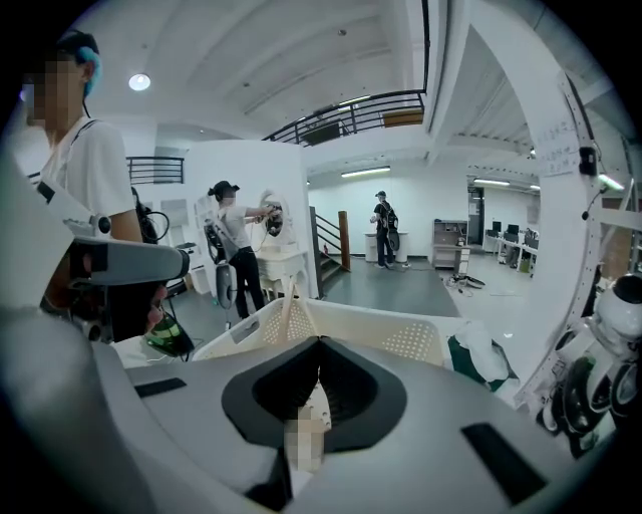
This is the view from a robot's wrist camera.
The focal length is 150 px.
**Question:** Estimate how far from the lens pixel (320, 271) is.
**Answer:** 2.15 meters

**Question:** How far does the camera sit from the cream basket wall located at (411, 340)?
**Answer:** 0.25 meters

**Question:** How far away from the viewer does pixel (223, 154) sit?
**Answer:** 2.07 meters

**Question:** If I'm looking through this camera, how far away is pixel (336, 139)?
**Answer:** 2.64 meters

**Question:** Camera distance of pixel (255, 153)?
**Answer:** 1.80 meters

